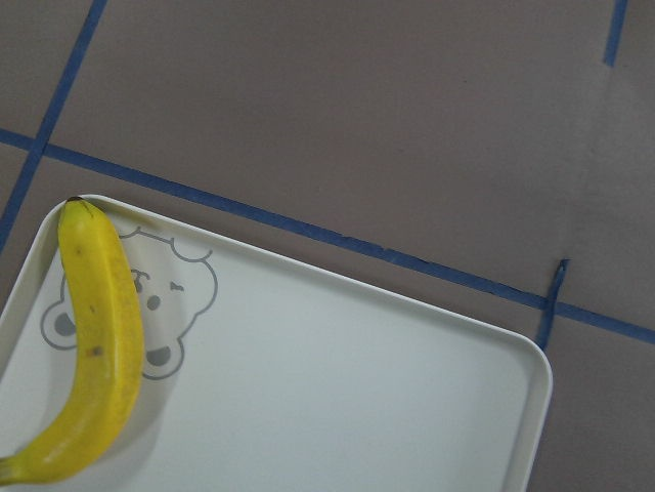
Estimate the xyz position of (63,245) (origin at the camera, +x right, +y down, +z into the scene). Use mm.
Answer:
(-172, -2, 310)

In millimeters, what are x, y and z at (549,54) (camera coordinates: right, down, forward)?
(181, -159, 389)

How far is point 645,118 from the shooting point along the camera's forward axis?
0.387 metres

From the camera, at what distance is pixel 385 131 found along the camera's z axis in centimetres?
37.1

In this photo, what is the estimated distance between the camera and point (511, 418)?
34.5 centimetres

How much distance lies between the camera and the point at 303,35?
37.7 centimetres

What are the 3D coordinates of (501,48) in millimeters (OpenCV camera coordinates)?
(141, -163, 387)

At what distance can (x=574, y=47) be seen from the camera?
1.283 feet

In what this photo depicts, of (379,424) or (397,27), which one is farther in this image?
(397,27)

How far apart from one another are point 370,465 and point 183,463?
130 millimetres

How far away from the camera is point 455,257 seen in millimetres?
361

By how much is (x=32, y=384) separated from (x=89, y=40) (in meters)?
0.258

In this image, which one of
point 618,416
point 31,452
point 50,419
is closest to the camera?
point 31,452

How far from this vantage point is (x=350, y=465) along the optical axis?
33.4cm

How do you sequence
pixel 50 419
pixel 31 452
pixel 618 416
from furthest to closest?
pixel 618 416, pixel 50 419, pixel 31 452

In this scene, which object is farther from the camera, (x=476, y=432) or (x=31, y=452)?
(x=476, y=432)

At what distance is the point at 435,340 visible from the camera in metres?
0.349

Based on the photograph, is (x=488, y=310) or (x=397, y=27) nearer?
(x=488, y=310)

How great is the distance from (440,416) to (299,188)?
19.6 cm

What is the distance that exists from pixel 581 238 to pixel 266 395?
0.267m

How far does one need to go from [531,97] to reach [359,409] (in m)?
0.278

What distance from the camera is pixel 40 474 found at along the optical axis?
296mm

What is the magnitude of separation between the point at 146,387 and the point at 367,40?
1.020 feet
